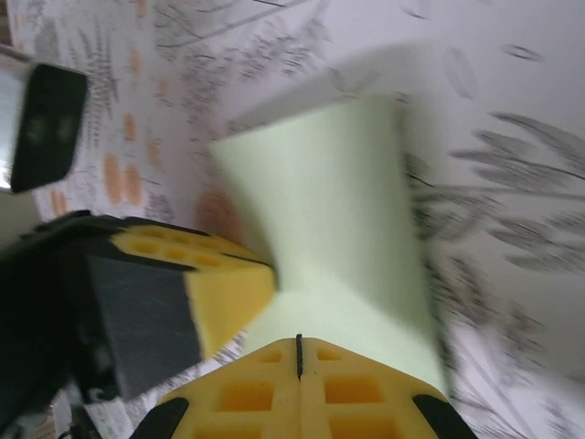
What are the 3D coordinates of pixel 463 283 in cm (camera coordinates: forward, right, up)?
(9.7, 4.6, -1.8)

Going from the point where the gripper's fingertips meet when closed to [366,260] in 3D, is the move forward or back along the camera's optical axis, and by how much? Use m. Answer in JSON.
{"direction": "forward", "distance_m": 0.022}

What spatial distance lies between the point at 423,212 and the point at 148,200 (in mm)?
189

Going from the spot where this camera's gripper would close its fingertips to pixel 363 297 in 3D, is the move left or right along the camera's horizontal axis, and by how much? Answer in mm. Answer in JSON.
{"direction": "right", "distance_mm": 21}

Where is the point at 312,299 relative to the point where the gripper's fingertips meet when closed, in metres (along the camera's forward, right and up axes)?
(0.045, 0.005, 0.005)

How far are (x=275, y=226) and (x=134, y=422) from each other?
29.4 centimetres

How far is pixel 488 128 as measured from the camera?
8.8 cm

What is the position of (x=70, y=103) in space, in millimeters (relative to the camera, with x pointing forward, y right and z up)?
(133, -85, 43)

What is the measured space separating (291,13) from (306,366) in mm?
117

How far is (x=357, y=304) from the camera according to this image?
12.0 cm

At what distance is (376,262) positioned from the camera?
4.43 inches

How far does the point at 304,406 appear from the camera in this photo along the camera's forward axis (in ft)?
0.197

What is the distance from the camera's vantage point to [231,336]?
0.135 metres

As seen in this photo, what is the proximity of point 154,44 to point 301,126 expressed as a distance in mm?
131

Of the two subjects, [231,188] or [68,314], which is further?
[231,188]

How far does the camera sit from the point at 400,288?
0.355ft

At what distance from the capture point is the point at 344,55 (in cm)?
11.4

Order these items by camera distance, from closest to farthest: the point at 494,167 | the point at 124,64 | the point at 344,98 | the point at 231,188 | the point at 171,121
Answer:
1. the point at 494,167
2. the point at 344,98
3. the point at 231,188
4. the point at 171,121
5. the point at 124,64

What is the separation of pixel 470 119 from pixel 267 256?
96 millimetres

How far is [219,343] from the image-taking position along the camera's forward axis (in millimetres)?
131

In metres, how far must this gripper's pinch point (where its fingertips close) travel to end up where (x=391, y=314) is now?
0.035

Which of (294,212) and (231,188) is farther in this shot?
(231,188)

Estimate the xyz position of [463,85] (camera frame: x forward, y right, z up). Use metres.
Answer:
(0.090, 0.043, 0.034)

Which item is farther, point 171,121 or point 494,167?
point 171,121

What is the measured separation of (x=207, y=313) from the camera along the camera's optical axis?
126 mm

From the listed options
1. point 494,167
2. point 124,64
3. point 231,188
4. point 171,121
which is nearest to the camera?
point 494,167

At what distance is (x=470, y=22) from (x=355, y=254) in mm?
71
